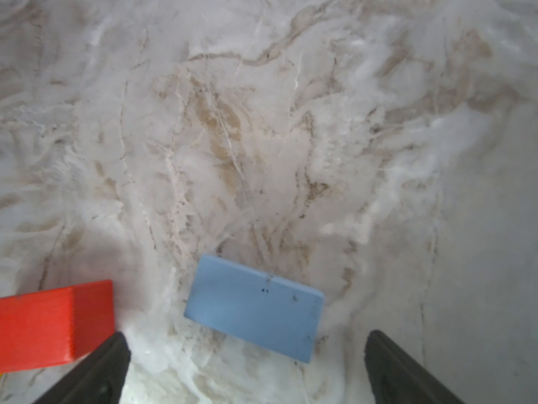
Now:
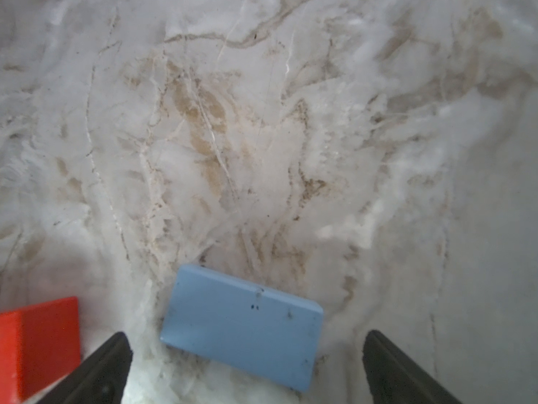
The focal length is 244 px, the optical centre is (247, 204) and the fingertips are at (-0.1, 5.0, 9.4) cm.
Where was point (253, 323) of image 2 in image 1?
[263, 304]
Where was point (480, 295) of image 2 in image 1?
[465, 287]
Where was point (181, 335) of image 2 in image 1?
[201, 314]
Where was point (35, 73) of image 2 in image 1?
[76, 87]
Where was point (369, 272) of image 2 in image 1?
[366, 264]
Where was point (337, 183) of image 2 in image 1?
[338, 186]
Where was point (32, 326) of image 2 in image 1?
[79, 301]
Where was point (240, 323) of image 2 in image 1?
[252, 304]
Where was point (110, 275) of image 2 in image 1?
[140, 262]
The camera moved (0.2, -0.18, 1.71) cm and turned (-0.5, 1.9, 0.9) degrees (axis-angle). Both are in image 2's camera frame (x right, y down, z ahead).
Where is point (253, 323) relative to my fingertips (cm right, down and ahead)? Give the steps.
Same point in image 1: (263, 304)
Lens distortion: small
Corrected for the turn = (263, 304) rotated by (0.5, -1.9, -0.9) degrees = (256, 301)
Parallax in y = 301 - 323 = -22 px
Pixels from centre = 301 - 204 = 97 px
Depth = (focal length × move down - pixels from centre × move ahead) / parallax = (244 × (-0.18) - 97 × 1.71) / (-22) = (-43.92 - 165.87) / (-22) = -209.79 / (-22) = 9.5 cm
Right of the camera ≈ 0.2 cm
Down from the camera ≈ 4.4 cm
Offset = (right, down, depth) - fingertips = (0.2, 4.4, 9.5) - (-0.1, 5.0, 9.4) = (0.3, -0.6, 0.1) cm
Between the fingers? yes
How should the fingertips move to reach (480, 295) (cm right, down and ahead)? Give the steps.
Same point in image 1: (465, 287)
Lens distortion: small
Corrected for the turn = (465, 287) rotated by (0.5, -1.9, -0.9) degrees = (451, 279)
Parallax in x = 451 - 480 = -29 px
Pixels from centre = 451 - 247 = 204 px
Depth = (focal length × move right - pixels from centre × move ahead) / parallax = (244 × 0.2 - 204 × 1.71) / (-29) = (48.8 - 348.84) / (-29) = -300.04 / (-29) = 10.3 cm
Right of the camera ≈ 9.9 cm
Down from the camera ≈ 3.6 cm
Offset = (right, down, depth) - fingertips = (9.9, 3.6, 10.3) - (-0.1, 5.0, 9.4) = (10.0, -1.4, 0.9) cm
Between the fingers? no
